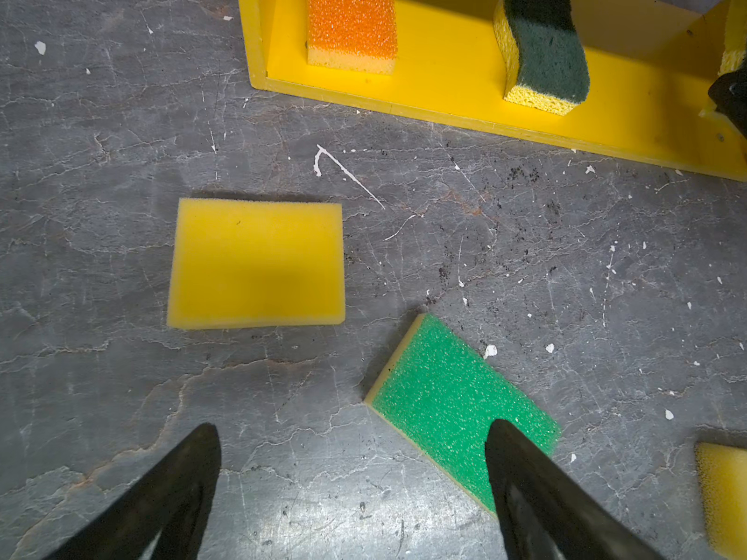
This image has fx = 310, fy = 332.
[request] If the picture were mirrored vertically, on which side of the yellow sponge @ <257, 263> would the scourer @ <440, 395> show up, right or left?
A) right B) left
[reply] A
[request] Of the two sideways gaps around the yellow sponge @ <257, 263>, is the gap to the left border the larger one?
A) no B) yes
[reply] A
